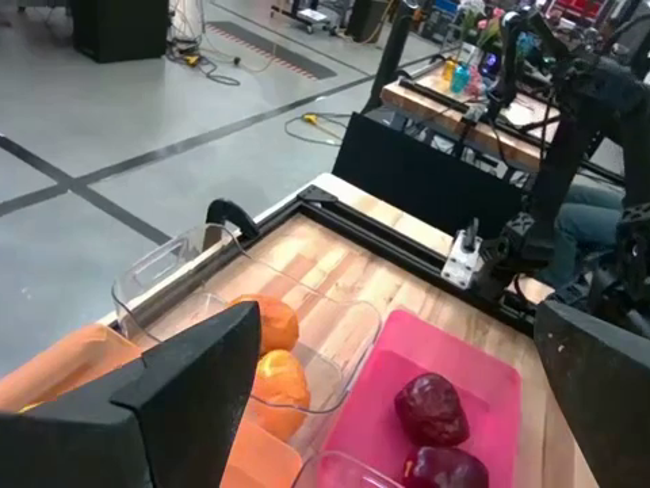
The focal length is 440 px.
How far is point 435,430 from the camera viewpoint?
1.522 feet

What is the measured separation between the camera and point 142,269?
0.480 meters

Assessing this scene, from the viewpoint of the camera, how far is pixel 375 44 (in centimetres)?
580.5

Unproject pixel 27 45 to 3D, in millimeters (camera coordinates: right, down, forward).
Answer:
(-1968, -1320, 3088)

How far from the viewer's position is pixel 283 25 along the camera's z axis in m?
5.450

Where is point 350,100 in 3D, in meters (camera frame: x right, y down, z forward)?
(0.241, -1.326, 4.080)

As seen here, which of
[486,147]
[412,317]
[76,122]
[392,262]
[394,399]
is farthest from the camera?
[76,122]

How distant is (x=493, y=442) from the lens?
1.709ft

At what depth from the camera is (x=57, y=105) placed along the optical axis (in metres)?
2.612

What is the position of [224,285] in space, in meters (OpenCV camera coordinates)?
(-0.139, 0.058, 0.628)

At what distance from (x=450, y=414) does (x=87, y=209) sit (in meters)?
1.935

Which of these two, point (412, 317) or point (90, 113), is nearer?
point (412, 317)

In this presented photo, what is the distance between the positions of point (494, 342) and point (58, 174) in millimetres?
2142

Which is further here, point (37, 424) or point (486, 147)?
point (486, 147)

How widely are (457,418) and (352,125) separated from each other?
1482mm

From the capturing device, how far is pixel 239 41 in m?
4.514

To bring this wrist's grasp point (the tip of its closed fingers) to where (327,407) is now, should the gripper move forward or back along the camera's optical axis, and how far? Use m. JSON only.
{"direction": "forward", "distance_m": 0.406}

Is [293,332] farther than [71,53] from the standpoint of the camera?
No

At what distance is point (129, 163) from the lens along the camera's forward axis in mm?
2354

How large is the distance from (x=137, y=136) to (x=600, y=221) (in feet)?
8.052

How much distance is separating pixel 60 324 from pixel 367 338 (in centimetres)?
127.9

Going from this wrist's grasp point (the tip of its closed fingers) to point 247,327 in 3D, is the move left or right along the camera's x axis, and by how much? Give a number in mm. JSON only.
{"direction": "left", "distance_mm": 36}

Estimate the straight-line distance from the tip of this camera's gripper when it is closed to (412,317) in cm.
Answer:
48.2

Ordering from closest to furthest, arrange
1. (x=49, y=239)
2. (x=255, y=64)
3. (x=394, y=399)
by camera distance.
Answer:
1. (x=394, y=399)
2. (x=49, y=239)
3. (x=255, y=64)

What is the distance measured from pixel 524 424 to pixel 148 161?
229.3 cm

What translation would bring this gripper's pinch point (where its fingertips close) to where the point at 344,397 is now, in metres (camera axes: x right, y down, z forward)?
(0.005, 0.164, 0.413)

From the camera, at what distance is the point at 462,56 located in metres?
2.097
